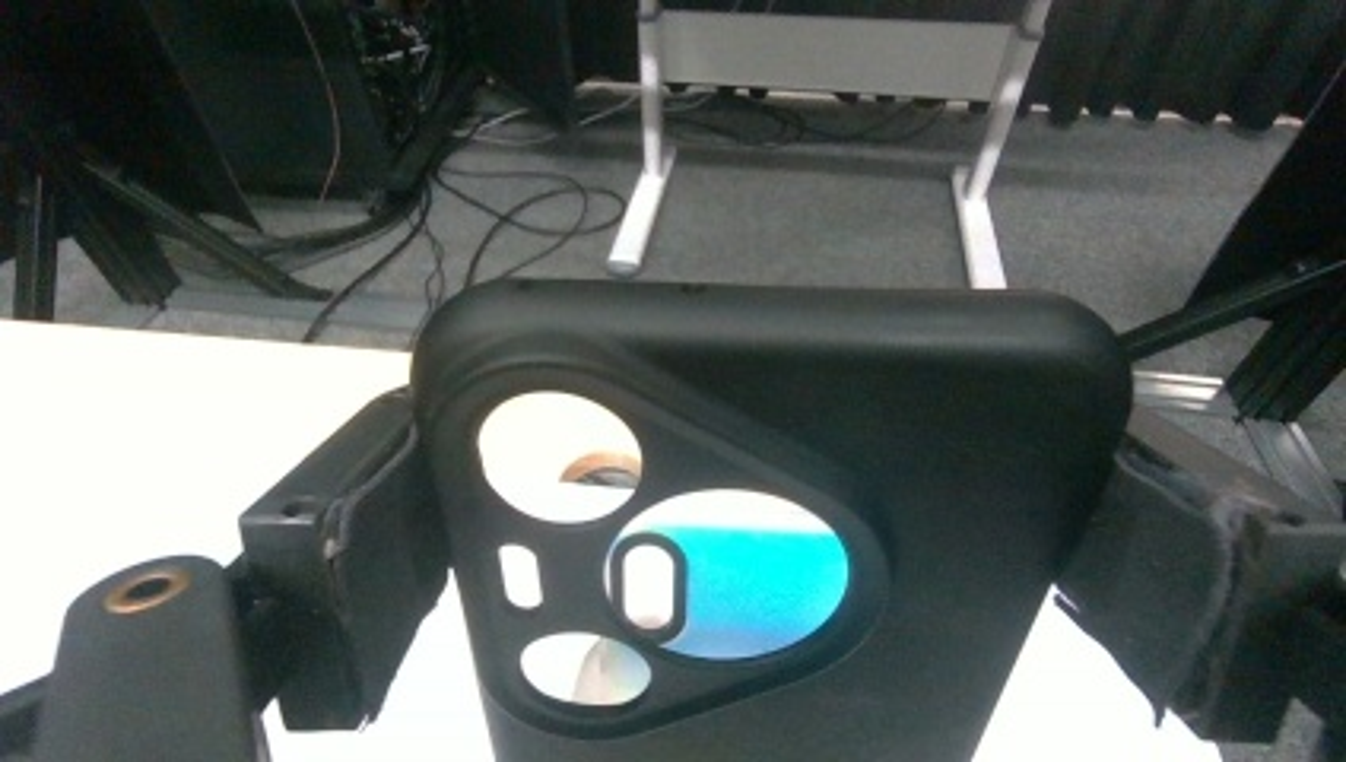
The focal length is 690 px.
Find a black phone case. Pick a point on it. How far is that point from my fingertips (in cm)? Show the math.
Where the fingertips would meet: pixel (726, 419), depth ≈ 11.2 cm
Black phone case: pixel (919, 407), depth ≈ 7.2 cm
Ahead = object depth − fingertip depth = 7.2 − 11.2 = -4.0 cm
Right of the fingertips ≈ 1.7 cm
Down from the fingertips ≈ -0.4 cm
Distance = √(ahead² + right² + down²) = √((-4.0)² + 1.7² + (-0.4)²) = 4.4 cm
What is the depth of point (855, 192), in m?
1.671
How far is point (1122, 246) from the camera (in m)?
1.531
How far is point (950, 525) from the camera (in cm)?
7.8
